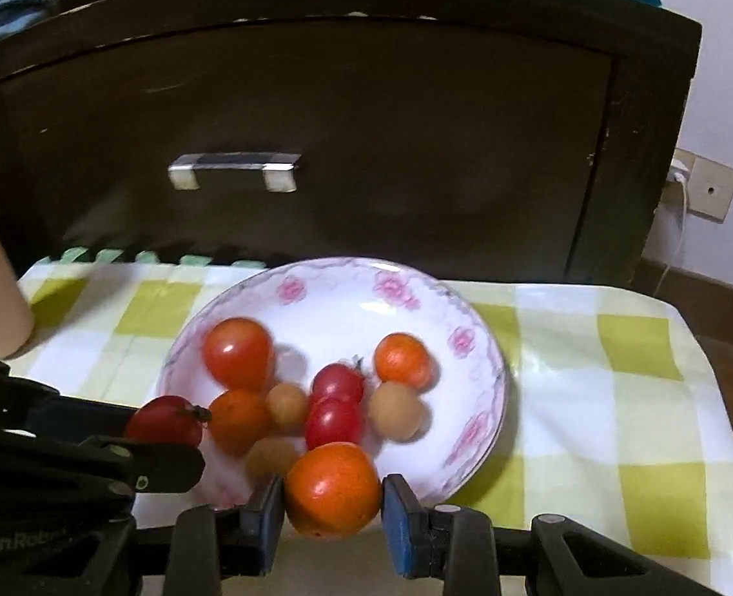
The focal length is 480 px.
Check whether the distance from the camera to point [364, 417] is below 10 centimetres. Nope
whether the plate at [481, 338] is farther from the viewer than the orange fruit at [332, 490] Yep
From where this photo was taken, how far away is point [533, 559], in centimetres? The camera is 8.0 centimetres from point [533, 559].
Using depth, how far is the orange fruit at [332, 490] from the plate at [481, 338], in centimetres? My estimate is 15.3 centimetres.
